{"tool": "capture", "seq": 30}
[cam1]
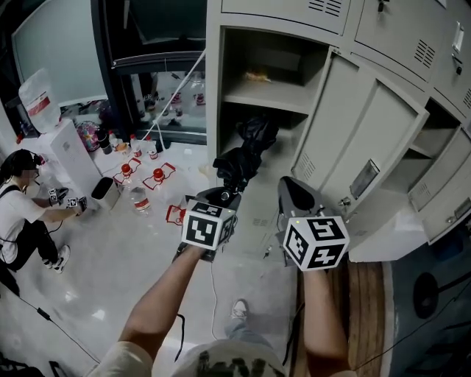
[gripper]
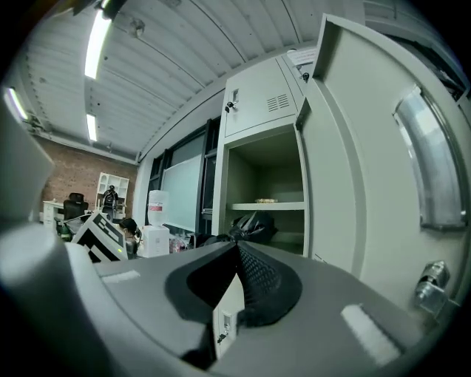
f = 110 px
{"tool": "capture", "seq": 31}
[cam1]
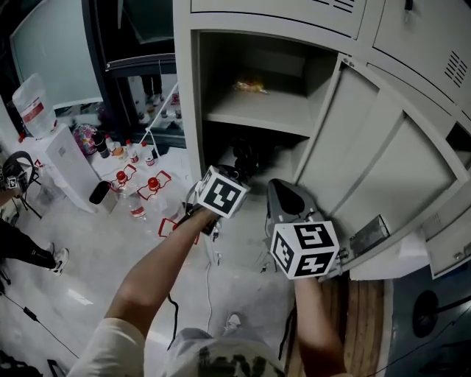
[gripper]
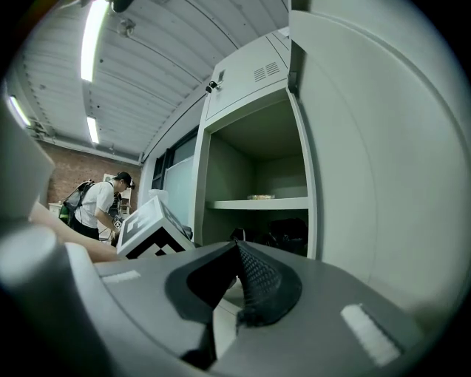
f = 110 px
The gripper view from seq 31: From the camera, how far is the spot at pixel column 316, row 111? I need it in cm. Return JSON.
{"result_cm": 11}

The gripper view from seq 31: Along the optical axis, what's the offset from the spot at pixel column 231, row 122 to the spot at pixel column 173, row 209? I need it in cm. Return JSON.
{"result_cm": 168}

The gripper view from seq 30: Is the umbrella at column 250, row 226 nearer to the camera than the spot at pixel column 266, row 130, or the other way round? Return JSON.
{"result": "umbrella at column 250, row 226"}

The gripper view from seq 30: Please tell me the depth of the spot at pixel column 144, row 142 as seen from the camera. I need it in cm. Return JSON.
{"result_cm": 257}

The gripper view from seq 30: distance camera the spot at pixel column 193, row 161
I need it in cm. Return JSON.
{"result_cm": 180}

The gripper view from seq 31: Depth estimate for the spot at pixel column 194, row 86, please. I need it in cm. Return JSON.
{"result_cm": 128}

